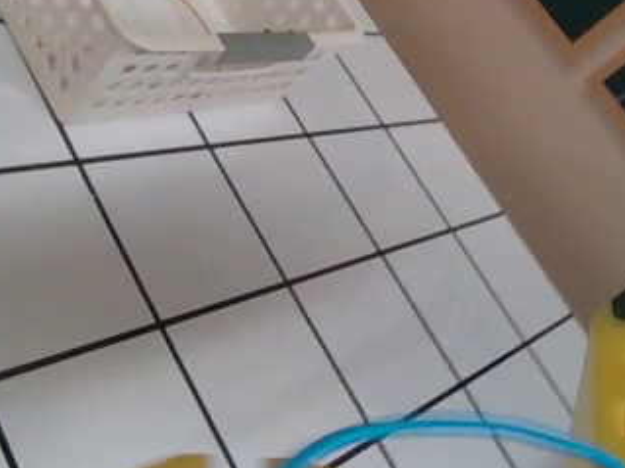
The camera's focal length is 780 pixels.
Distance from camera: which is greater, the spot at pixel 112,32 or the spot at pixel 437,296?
The spot at pixel 437,296.
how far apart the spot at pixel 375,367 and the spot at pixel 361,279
About 2.5in.
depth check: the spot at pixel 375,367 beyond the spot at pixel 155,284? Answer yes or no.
Yes.
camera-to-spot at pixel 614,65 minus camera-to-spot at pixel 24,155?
About 11.7in.
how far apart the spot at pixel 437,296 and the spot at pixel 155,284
About 9.1in.
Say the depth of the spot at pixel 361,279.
About 20.0in.
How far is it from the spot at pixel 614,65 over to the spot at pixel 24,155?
About 20.1in.
